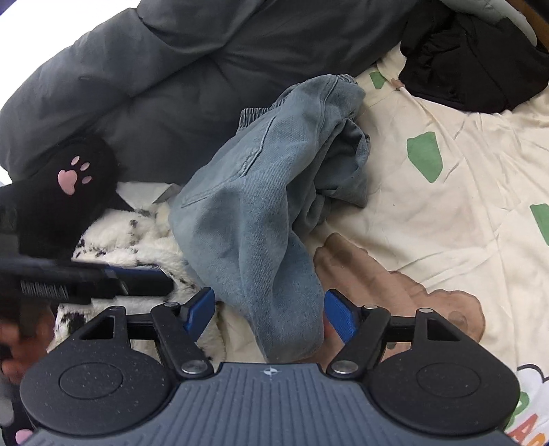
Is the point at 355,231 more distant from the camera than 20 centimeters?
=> yep
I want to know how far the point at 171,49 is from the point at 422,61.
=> About 42.9 centimeters, straight-line.
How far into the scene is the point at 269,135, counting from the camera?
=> It's about 21.9 centimeters away.
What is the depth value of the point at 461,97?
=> About 25.5 centimeters.
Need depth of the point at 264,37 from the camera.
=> The depth is 34.7 centimeters.
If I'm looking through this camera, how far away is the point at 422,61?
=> Close to 29.9 centimeters.
